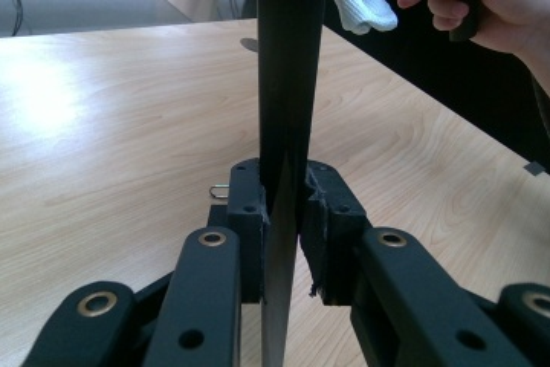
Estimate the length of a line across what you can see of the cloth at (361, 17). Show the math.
Physical span ~ 5.2 cm
Edge pixels: (341, 17), (396, 17)
Apparent span = 396 - 341 = 55 px
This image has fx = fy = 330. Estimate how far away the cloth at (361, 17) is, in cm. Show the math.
Depth = focal length * physical span / apparent span = 330 * 5.2 / 55 = 31.2 cm
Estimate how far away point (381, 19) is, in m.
0.30
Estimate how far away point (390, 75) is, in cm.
62.6
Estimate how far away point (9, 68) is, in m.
0.34
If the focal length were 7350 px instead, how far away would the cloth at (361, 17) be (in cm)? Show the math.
Depth = focal length * physical span / apparent span = 7350 * 5.2 / 55 = 694.9 cm
